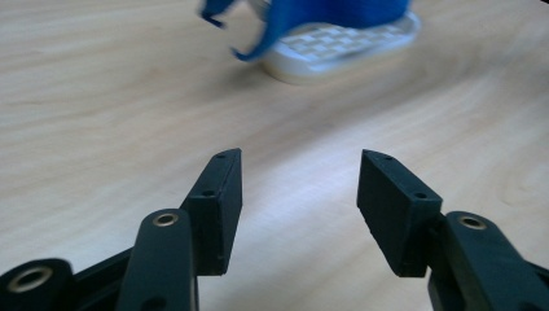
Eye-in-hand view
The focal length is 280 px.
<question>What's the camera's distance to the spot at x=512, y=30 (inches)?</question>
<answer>It's 13.6 inches away.</answer>
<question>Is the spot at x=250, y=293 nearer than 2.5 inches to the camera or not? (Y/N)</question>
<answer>N</answer>
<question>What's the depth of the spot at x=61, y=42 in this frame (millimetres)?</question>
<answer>Somewhere near 236 millimetres.</answer>
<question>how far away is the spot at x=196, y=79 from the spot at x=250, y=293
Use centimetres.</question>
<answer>About 16.4 centimetres, straight-line.</answer>
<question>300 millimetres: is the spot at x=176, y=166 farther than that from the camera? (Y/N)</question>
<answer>N</answer>
